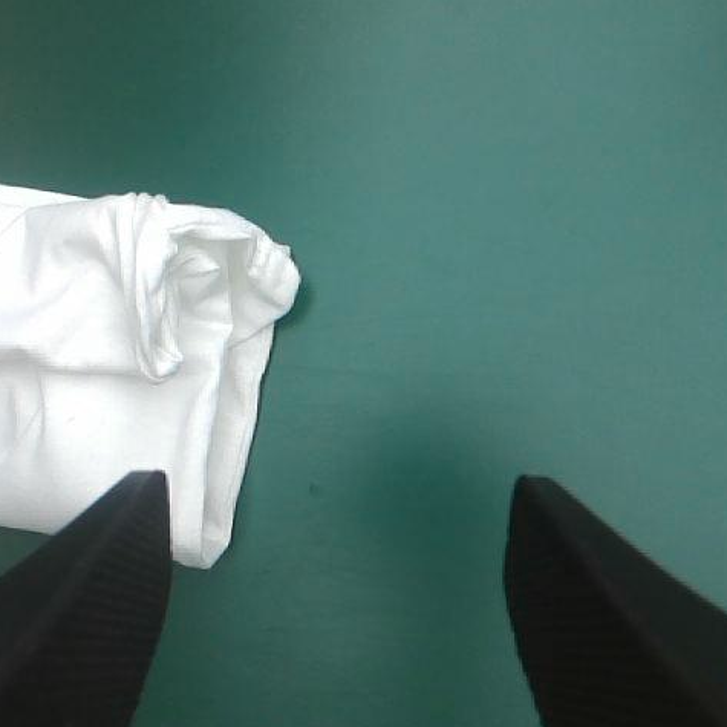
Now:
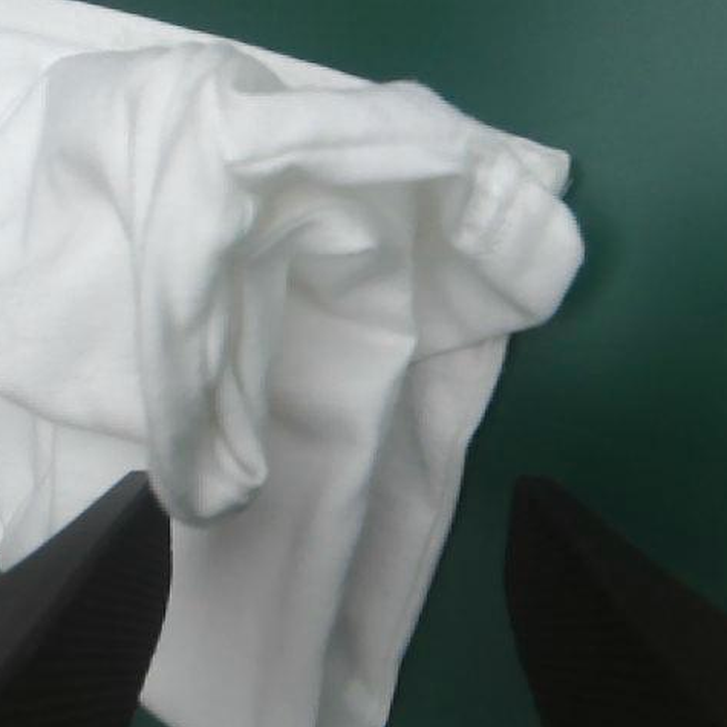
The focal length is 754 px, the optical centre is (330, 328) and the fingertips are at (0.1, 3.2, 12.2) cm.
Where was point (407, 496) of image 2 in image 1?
[231, 414]
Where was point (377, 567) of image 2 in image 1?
[219, 449]
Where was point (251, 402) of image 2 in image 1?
[172, 330]
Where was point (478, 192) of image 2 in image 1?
[257, 250]
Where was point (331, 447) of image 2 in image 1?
[197, 375]
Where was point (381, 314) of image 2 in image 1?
[216, 314]
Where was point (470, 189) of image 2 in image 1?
[254, 248]
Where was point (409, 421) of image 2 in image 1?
[229, 375]
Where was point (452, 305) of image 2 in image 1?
[245, 315]
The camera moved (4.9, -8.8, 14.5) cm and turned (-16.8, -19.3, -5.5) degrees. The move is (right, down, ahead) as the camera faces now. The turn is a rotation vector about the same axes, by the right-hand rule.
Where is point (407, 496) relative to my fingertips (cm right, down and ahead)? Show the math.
Match in image 1: (231, 414)
Lens distortion: small
Without the rotation = (231, 414) rotated by (16.8, 19.3, 5.5) degrees = (493, 191)
Parallax in y = 191 - 496 = -305 px
Pixels from centre = 191 - 328 = -137 px
Depth = (focal length * move down - pixels from centre * move ahead) / parallax = (754 * (-8.8) - (-137) * 14.5) / (-305) = (-6635.2 - (-1986.5)) / (-305) = -4648.7 / (-305) = 15.2 cm
Right of the camera = (x - centre x) * depth / focal length = (407 - 330) * 15.2 / 754 = 1.6 cm
Down from the camera = (y - centre y) * depth / focal length = (496 - 328) * 15.2 / 754 = 3.4 cm
From the fingertips = (right, down, depth) - fingertips = (1.6, 3.4, 15.2) - (0.1, 3.2, 12.2) = (1.5, 0.2, 3.0) cm
Would the fingertips close on that exact spot? no
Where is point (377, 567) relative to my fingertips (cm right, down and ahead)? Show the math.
Match in image 1: (219, 449)
Lens distortion: small
Without the rotation = (219, 449) rotated by (16.8, 19.3, 5.5) degrees = (477, 226)
Parallax in y = 226 - 567 = -341 px
Pixels from centre = 226 - 328 = -102 px
Depth = (focal length * move down - pixels from centre * move ahead) / parallax = (754 * (-8.8) - (-102) * 14.5) / (-341) = (-6635.2 - (-1479)) / (-341) = -5156.2 / (-341) = 15.1 cm
Right of the camera = (x - centre x) * depth / focal length = (377 - 330) * 15.1 / 754 = 0.9 cm
Down from the camera = (y - centre y) * depth / focal length = (567 - 328) * 15.1 / 754 = 4.8 cm
From the fingertips = (right, down, depth) - fingertips = (0.9, 4.8, 15.1) - (0.1, 3.2, 12.2) = (0.8, 1.6, 2.9) cm
Would the fingertips close on that exact spot? no
